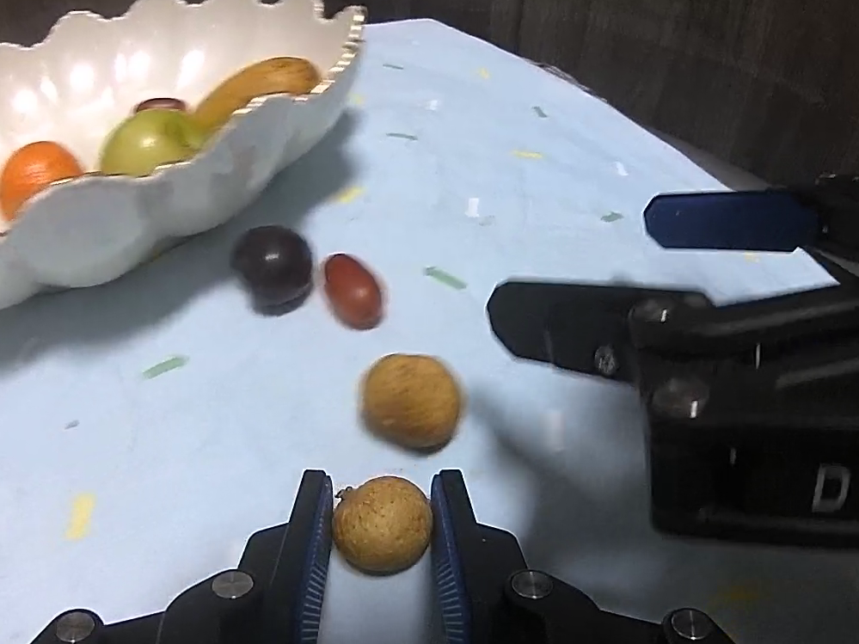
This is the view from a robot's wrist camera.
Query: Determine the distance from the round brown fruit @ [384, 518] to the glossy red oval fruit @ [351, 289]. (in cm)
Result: Approx. 8.2 cm.
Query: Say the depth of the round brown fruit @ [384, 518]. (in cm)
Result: Approx. 10.9 cm.
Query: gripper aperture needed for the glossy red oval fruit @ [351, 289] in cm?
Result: Approx. 1.7 cm.
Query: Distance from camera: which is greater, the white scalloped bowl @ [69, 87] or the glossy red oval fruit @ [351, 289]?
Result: The white scalloped bowl.
